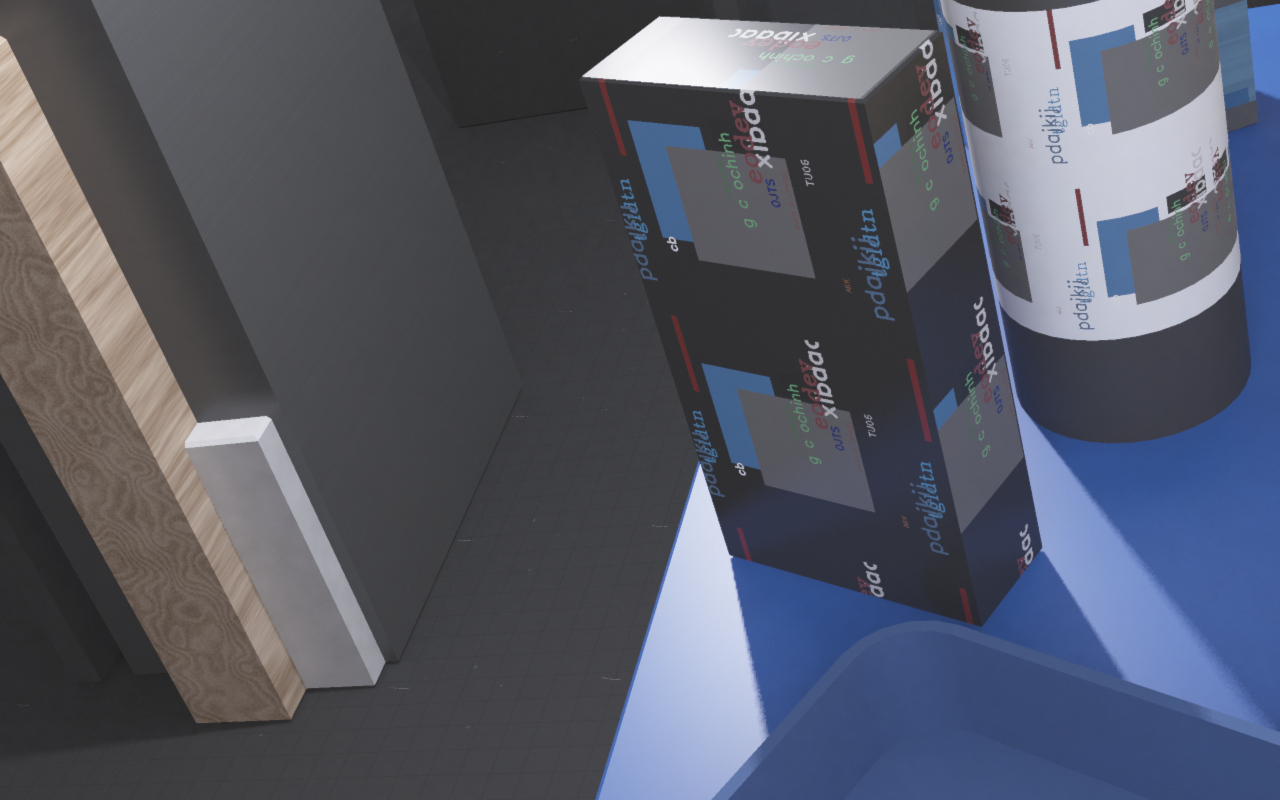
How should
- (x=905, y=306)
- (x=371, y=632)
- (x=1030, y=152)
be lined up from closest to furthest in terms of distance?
(x=905, y=306) < (x=1030, y=152) < (x=371, y=632)

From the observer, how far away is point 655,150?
0.490m

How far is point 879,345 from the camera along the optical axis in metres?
0.481

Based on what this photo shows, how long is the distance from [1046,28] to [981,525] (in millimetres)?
139

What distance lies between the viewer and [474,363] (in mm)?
2107

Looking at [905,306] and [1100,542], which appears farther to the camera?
[1100,542]

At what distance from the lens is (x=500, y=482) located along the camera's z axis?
2.083 metres

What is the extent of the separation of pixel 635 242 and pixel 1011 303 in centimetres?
13.2

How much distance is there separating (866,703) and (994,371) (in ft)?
0.325

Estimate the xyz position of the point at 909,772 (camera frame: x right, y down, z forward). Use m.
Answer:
(0.072, 0.099, 0.484)

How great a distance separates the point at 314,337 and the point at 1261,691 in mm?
1374

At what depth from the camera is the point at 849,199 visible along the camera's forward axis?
0.456m

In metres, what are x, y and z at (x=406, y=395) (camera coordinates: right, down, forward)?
(-0.248, -0.005, 1.934)

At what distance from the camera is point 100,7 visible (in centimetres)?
147.8

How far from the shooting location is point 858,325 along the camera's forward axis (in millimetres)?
482

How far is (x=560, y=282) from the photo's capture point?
7.979ft

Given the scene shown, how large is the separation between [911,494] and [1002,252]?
9.7 cm

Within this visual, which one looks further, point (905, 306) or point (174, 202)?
point (174, 202)

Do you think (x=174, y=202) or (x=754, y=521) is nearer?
(x=754, y=521)

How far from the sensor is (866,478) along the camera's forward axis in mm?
518

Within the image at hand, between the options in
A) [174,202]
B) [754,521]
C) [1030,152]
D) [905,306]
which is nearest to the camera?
[905,306]

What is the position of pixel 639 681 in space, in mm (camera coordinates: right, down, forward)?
(0, 85, 547)

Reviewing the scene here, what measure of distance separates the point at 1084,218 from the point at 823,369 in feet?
0.317
